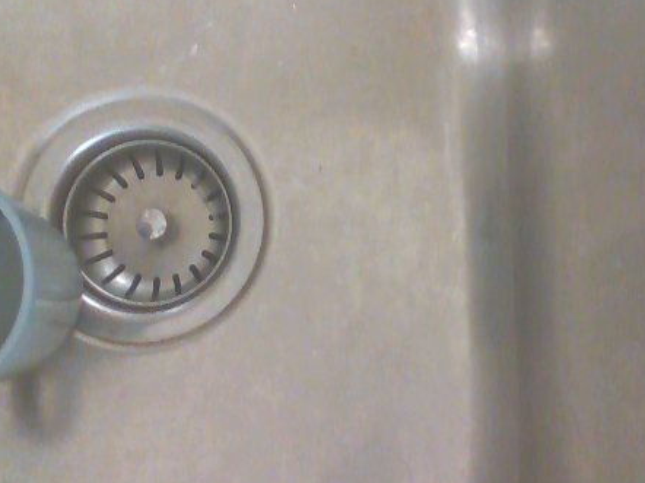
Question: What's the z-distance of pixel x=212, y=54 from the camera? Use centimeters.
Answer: 37.3

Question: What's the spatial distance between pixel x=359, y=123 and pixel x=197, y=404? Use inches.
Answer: 5.3

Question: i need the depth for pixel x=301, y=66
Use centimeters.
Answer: 37.3

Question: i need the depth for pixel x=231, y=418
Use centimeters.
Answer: 36.5

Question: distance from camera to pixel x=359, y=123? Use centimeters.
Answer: 37.2

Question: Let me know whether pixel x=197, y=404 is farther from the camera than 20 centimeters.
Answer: yes

